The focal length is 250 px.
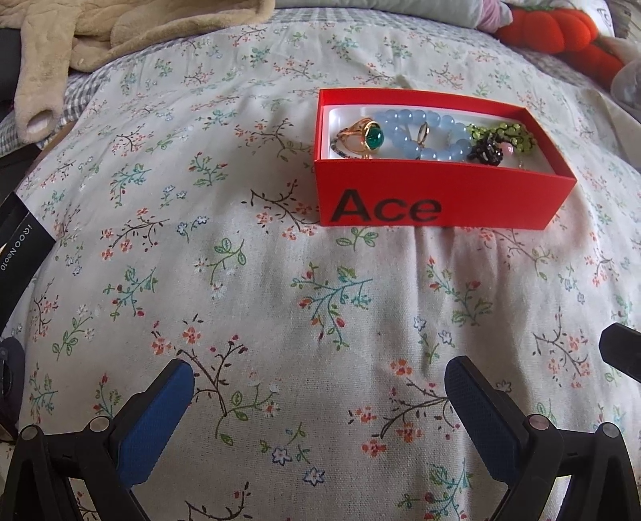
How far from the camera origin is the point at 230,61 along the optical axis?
0.362 metres

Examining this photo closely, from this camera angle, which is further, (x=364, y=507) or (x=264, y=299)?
(x=264, y=299)

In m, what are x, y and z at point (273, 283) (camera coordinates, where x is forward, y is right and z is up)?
(0.172, -0.028, -0.008)

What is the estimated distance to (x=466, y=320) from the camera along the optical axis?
0.158 metres

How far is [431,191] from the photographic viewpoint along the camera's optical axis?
0.524 ft

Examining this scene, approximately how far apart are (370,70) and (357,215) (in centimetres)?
29.0

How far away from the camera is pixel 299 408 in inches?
5.21

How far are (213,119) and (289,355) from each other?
249mm

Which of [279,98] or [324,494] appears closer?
[324,494]

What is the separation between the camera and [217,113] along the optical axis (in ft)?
0.888

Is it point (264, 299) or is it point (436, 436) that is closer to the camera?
point (436, 436)

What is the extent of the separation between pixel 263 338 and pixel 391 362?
2.74 inches

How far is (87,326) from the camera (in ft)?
0.490

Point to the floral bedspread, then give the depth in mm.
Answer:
(281, 300), 166 mm

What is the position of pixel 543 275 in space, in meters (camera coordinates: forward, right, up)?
(0.161, 0.152, -0.003)

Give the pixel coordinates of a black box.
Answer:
(18, 240)

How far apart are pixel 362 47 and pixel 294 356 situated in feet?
1.396

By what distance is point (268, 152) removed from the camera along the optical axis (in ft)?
0.748

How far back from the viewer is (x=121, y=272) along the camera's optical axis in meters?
0.170
